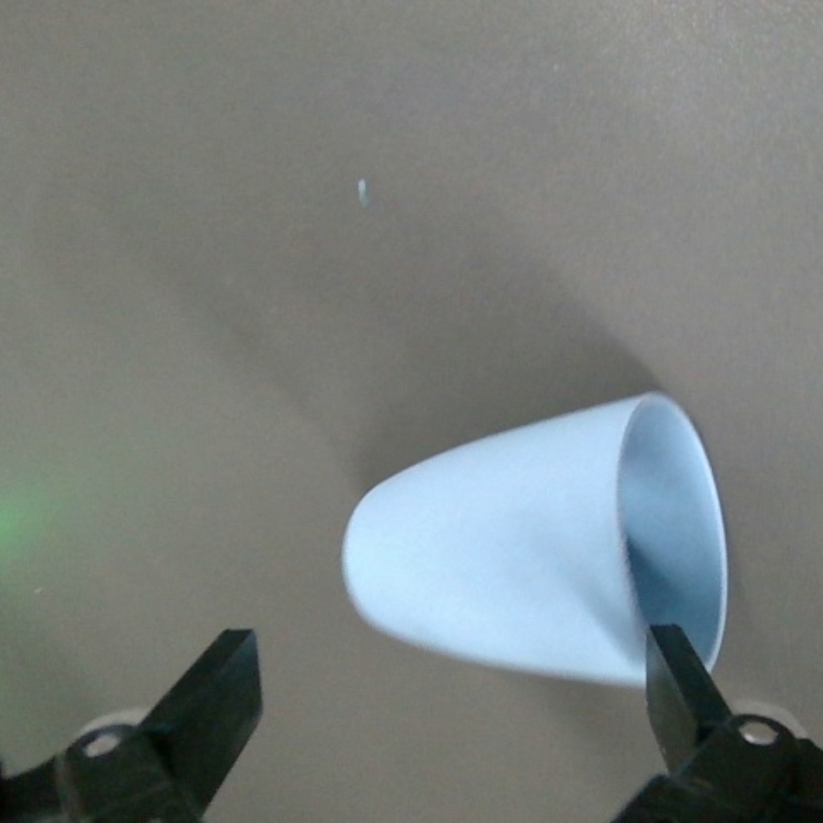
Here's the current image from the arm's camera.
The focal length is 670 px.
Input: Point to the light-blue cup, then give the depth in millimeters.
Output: (516, 551), 171 millimeters
